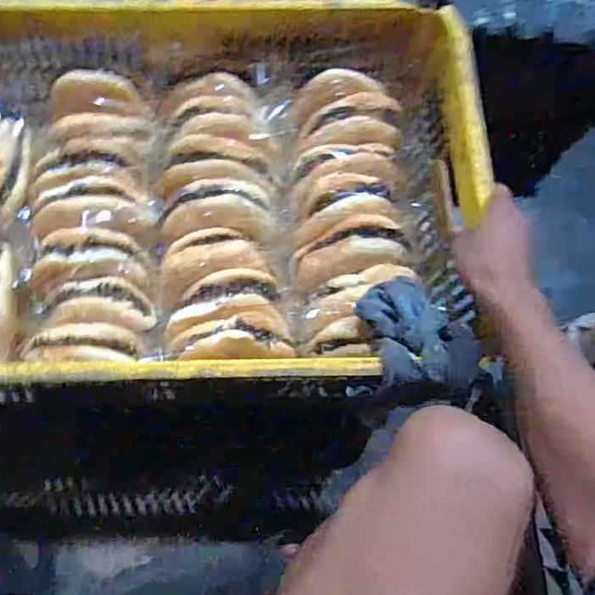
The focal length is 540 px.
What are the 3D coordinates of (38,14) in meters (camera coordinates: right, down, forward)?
(-0.302, -0.326, 0.612)

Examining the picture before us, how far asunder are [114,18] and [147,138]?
5.49 inches

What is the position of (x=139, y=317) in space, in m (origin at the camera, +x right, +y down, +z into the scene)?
(-0.174, 0.022, 0.569)

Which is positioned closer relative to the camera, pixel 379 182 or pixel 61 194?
pixel 61 194

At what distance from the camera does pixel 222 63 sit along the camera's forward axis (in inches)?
26.97

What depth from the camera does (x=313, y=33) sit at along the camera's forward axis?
698 mm

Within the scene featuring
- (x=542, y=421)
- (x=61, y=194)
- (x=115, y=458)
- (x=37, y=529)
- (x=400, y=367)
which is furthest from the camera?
(x=115, y=458)

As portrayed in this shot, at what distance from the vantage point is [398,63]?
0.718 m

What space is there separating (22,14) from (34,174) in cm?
17.6

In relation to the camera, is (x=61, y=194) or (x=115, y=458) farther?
(x=115, y=458)

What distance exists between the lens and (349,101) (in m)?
0.675

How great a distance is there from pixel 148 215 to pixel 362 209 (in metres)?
0.247

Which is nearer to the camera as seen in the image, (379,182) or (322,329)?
(322,329)

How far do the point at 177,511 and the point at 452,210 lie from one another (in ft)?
1.705

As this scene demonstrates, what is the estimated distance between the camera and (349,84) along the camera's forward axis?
26.83 inches

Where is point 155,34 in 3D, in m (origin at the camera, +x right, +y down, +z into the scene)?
(-0.175, -0.316, 0.661)

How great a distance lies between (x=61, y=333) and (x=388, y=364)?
1.071 feet

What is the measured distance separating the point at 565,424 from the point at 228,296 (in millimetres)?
330

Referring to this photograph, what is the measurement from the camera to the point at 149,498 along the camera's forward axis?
705 millimetres

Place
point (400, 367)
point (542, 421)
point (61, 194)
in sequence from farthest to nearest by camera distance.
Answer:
point (61, 194)
point (400, 367)
point (542, 421)

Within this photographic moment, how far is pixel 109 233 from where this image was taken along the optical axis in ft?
1.891

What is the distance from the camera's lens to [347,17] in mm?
694

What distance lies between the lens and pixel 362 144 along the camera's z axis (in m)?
0.683
